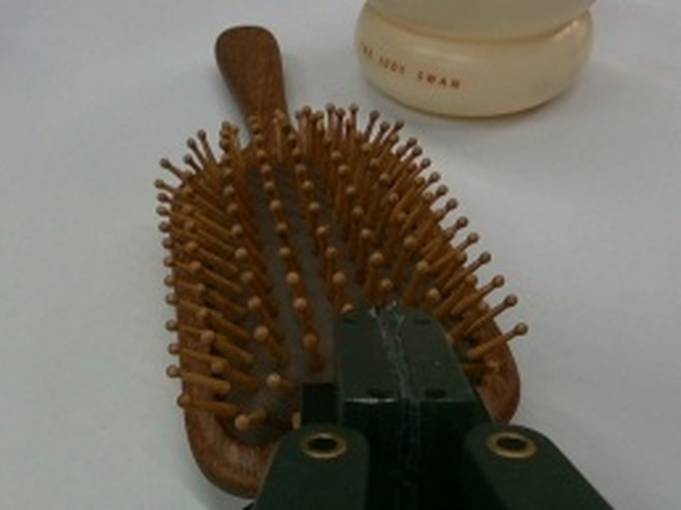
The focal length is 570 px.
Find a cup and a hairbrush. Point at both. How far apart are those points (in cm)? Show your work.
Cup: at (473, 51), depth ≈ 22.1 cm
Hairbrush: at (328, 249), depth ≈ 16.6 cm
Difference across the image ≈ 10.1 cm
Depth difference = 22.1 - 16.6 = 5.5 cm
Straight-line distance = √(difference across the image² + depth difference²) = √(10.1² + 5.5²) = 11.5 cm
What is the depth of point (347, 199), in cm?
17.9
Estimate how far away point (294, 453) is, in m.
0.070
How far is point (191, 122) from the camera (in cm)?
25.6
